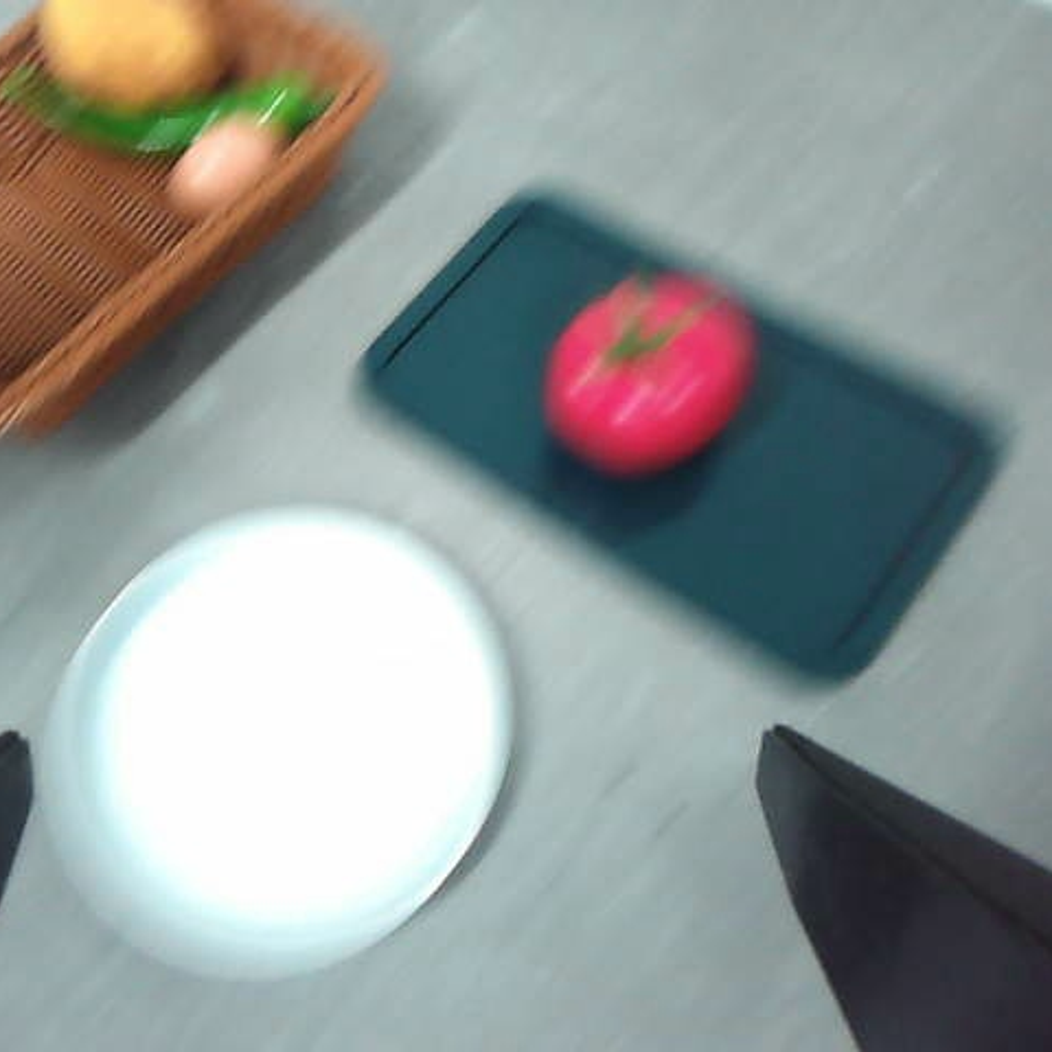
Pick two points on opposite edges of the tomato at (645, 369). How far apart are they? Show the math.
Real size ≈ 7.7 cm
Opposite edges: (585, 309), (713, 437)
Apparent size = √((713 - 585)² + (437 - 309)²) = 181 px
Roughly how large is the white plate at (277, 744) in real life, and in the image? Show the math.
Real size ≈ 19.9 cm
Opposite edges: (120, 928), (435, 555)
Apparent size = √((435 - 120)² + (928 - 555)²) = 488 px
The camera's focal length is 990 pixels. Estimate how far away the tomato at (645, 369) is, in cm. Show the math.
Depth = focal length · real size / apparent size = 990 · 7.7 / 181 = 42.1 cm
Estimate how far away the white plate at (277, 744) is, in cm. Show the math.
Depth = focal length · real size / apparent size = 990 · 19.9 / 488 = 40.4 cm
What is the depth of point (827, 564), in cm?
42.5
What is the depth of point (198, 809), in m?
0.410
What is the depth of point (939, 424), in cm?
44.7
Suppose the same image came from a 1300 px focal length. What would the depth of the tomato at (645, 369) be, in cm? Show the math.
Depth = focal length · real size / apparent size = 1300 · 7.7 / 181 = 55.3 cm
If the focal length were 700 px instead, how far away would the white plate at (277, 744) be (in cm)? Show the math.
Depth = focal length · real size / apparent size = 700 · 19.9 / 488 = 28.5 cm
